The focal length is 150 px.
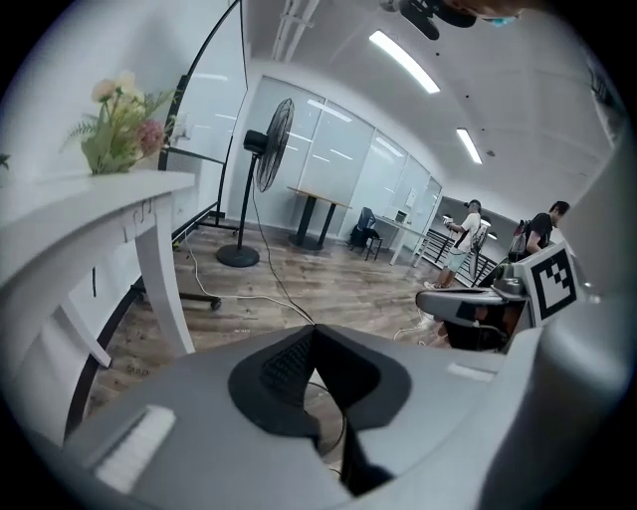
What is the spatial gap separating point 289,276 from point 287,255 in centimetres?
44.8

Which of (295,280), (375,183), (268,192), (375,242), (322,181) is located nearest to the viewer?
(295,280)

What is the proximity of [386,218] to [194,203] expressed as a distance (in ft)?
10.947

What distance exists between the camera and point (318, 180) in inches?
102.18

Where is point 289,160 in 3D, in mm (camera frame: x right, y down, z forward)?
(-415, -1508, 2282)

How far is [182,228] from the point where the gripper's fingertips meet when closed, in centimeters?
105.4

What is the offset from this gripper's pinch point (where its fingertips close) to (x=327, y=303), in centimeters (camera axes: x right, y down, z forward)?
(10.7, 38.0, 107.9)

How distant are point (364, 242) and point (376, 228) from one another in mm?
762

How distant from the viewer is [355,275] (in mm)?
1822

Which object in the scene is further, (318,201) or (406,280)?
(318,201)

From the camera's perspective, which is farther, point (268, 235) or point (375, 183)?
point (375, 183)

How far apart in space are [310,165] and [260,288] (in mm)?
2245

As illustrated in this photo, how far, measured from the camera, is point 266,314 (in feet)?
2.946

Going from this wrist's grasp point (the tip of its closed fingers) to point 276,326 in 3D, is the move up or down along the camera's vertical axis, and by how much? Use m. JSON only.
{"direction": "down", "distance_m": 0.406}

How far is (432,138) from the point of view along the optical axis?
2851mm

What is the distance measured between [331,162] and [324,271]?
2.033 m

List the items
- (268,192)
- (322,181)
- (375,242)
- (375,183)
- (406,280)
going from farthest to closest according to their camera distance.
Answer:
(375,242) → (375,183) → (322,181) → (268,192) → (406,280)

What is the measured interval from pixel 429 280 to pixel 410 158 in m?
2.874

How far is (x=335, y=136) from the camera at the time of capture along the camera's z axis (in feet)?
7.597

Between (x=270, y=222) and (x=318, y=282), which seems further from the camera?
(x=270, y=222)

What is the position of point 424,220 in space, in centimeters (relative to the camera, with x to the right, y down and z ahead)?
(345.7, -94.1, 403.0)

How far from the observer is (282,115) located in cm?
89.0

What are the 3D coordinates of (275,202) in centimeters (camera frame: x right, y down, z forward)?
(-67.9, -84.2, 251.9)

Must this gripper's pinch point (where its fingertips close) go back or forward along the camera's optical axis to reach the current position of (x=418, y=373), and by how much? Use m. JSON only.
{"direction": "back", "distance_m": 0.067}

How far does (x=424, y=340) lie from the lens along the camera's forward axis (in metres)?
1.025

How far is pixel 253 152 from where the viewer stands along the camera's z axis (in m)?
1.057

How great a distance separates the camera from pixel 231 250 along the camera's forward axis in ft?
4.571
